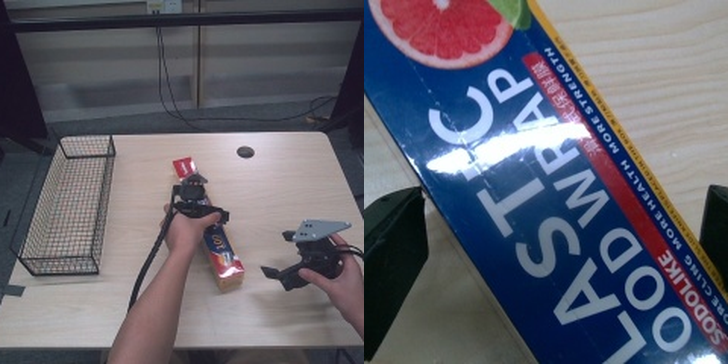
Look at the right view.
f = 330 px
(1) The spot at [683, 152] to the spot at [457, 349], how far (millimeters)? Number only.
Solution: 127
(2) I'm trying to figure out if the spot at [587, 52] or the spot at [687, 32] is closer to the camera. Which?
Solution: spot at [587, 52]
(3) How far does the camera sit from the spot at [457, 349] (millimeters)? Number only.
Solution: 110
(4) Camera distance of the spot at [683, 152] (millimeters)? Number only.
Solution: 157
